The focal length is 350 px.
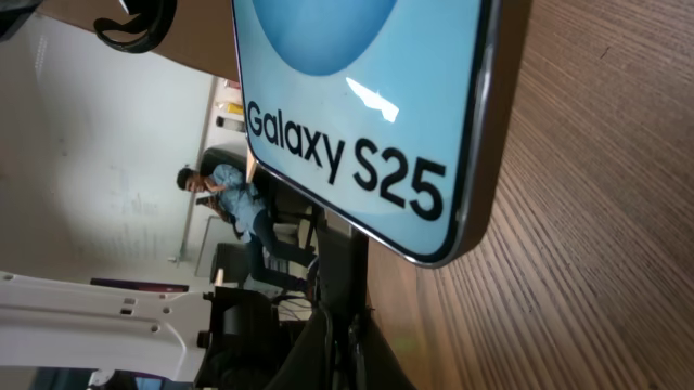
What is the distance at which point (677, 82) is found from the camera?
0.163m

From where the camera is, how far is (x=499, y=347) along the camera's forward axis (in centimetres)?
22.7

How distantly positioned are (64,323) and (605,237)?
1.168 ft

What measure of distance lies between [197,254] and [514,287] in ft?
10.222

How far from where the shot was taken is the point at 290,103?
7.3cm

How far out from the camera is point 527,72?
243 mm

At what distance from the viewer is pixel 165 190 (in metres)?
2.612

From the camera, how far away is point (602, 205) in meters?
0.184

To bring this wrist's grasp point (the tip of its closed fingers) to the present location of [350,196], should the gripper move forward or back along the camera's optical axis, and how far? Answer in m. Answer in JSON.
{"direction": "back", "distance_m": 0.030}

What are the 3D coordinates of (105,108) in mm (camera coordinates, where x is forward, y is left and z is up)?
(2225, 1518, 543)

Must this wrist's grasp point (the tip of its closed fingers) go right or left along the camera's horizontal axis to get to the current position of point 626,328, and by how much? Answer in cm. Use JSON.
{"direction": "right", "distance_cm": 13.3}

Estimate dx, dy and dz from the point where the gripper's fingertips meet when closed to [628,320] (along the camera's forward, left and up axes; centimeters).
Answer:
(6.9, -13.5, -2.5)

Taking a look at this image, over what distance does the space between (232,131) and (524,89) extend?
2.354 metres

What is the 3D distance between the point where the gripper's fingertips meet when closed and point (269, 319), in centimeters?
27.7

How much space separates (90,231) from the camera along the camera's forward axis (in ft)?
8.863

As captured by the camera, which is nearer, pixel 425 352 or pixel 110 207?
pixel 425 352

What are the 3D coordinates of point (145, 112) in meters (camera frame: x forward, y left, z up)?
(2.281, 1.291, 0.534)

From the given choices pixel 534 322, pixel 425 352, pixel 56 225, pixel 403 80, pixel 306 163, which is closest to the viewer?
pixel 403 80

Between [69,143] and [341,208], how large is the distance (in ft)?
9.488

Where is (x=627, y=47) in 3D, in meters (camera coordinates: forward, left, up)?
(0.186, -0.152, 0.078)

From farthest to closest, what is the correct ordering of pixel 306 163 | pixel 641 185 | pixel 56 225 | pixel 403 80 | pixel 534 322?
pixel 56 225
pixel 534 322
pixel 641 185
pixel 306 163
pixel 403 80

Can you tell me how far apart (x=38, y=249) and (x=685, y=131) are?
139.94 inches

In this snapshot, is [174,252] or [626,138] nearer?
[626,138]

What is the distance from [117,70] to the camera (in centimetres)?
213.0

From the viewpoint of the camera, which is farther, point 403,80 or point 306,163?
point 306,163

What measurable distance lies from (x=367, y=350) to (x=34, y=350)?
305 millimetres

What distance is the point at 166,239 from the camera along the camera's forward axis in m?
2.873
